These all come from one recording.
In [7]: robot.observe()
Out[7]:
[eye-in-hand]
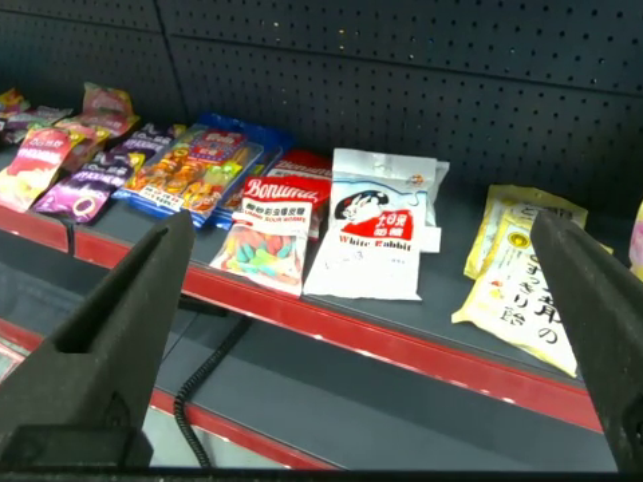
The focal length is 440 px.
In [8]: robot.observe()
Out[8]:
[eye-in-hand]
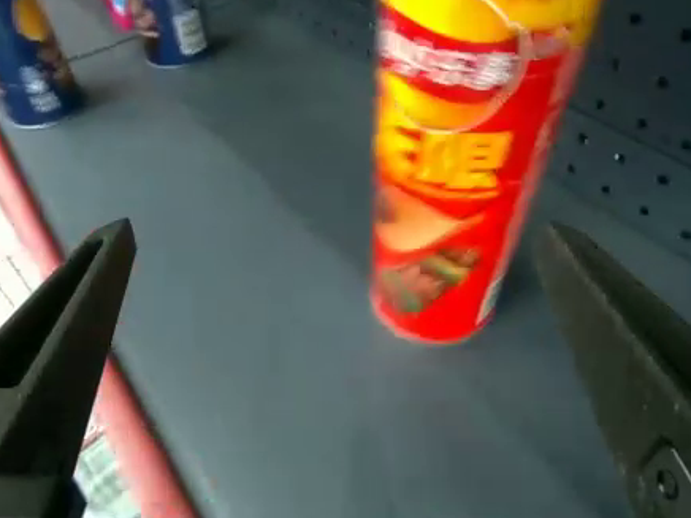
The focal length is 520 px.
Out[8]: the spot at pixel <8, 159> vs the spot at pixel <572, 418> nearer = spot at pixel <572, 418>
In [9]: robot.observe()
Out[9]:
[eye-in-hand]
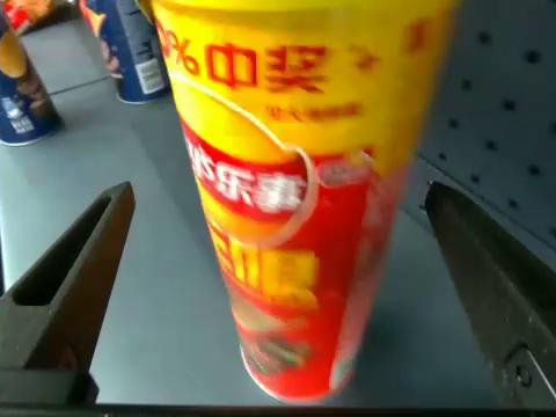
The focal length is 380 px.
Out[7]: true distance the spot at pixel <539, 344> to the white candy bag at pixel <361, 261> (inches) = 8.4
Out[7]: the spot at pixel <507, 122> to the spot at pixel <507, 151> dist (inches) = 1.9
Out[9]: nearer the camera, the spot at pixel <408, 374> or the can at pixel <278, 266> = can at pixel <278, 266>
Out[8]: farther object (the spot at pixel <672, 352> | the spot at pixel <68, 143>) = spot at pixel <68, 143>
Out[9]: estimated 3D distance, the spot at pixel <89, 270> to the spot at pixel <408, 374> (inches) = 7.5
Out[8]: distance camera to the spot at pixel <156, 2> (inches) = 16.3
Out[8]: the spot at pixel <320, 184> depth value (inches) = 14.4
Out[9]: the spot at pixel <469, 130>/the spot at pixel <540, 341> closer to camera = spot at pixel <540, 341>
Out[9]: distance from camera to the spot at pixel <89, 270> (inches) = 3.5
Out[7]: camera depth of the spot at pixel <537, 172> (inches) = 24.6
